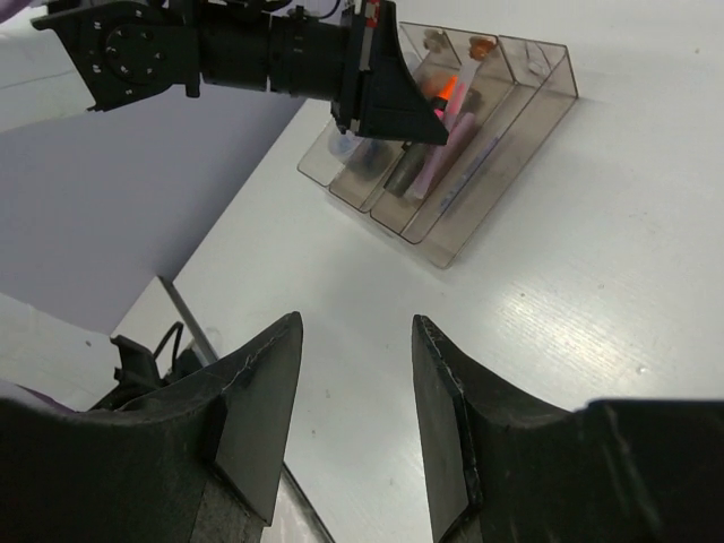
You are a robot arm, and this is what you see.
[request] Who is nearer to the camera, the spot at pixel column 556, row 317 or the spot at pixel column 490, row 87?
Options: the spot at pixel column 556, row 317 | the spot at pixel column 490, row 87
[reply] the spot at pixel column 556, row 317
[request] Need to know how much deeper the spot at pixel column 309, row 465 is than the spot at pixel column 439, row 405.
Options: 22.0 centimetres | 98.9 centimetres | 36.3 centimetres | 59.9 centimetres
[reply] 36.3 centimetres
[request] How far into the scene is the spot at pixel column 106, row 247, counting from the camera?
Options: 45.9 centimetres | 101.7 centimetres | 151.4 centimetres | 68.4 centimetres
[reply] 68.4 centimetres
